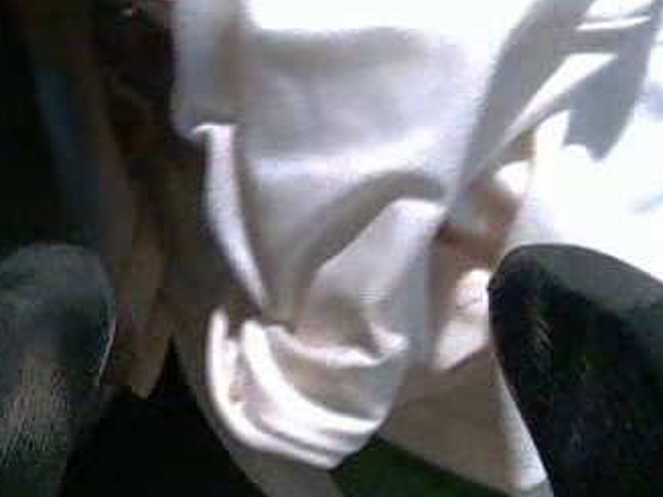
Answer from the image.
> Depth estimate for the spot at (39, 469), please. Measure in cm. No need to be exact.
approximately 8cm
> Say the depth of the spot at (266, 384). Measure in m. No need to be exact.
approximately 0.18m
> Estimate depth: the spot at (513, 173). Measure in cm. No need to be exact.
approximately 17cm
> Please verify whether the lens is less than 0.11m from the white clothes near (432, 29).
no
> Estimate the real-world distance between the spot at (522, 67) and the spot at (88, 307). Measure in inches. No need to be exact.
approximately 4in
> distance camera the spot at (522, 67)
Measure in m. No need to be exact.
approximately 0.16m
